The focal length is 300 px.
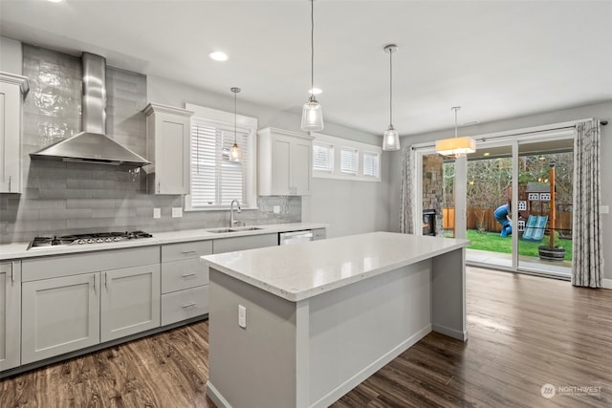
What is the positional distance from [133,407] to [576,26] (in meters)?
4.28

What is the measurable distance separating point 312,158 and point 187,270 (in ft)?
8.49

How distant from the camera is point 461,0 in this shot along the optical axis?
213cm

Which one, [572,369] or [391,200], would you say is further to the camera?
[391,200]

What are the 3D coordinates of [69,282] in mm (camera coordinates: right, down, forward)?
(-1864, 617, 2371)

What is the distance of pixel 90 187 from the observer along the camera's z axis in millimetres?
2982

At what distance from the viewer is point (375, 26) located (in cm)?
245

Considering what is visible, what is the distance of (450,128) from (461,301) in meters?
4.21

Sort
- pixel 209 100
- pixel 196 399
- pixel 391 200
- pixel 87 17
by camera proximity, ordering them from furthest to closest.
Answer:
pixel 391 200, pixel 209 100, pixel 87 17, pixel 196 399

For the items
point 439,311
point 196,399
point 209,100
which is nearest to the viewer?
point 196,399

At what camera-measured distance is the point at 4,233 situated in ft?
8.45

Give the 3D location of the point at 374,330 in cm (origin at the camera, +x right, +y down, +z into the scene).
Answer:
(50, 93, 221)

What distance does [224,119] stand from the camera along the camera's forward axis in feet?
13.2

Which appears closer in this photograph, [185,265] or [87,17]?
[87,17]

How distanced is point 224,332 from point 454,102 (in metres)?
4.27

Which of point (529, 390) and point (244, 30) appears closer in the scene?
point (529, 390)

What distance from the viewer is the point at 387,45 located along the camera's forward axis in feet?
8.99

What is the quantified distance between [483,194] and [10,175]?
653cm

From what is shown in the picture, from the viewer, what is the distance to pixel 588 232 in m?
4.35

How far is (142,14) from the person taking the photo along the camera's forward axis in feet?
7.51

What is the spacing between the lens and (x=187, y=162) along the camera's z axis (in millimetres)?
3387

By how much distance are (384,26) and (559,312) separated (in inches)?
140

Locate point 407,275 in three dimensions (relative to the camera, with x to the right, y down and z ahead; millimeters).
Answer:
(871, 614, 2576)
